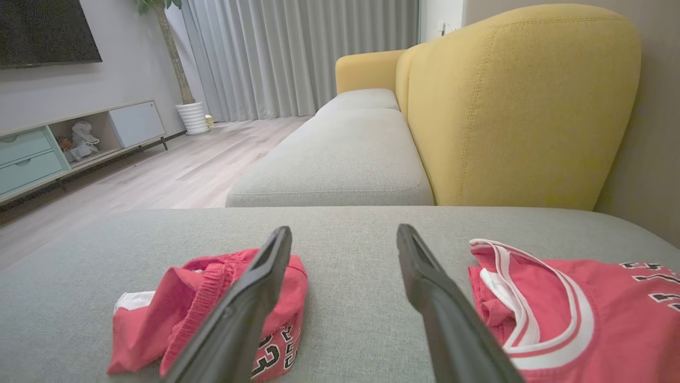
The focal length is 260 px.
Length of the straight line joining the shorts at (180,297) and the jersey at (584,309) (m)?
0.355 metres or so.

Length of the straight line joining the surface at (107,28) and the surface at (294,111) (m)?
2.136 metres or so.

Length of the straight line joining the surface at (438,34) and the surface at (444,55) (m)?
1.806 metres or so.

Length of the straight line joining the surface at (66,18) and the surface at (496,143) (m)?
3.229 metres or so.

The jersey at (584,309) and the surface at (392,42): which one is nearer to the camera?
That would be the jersey at (584,309).

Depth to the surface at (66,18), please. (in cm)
Roughly 193.4 centimetres.

